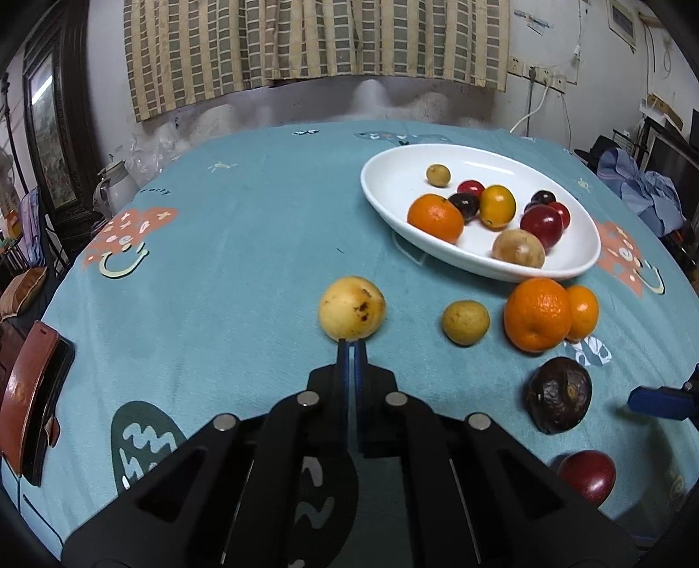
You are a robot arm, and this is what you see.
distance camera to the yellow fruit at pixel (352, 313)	13.7 cm.
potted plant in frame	No.
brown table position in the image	No brown table in this image.
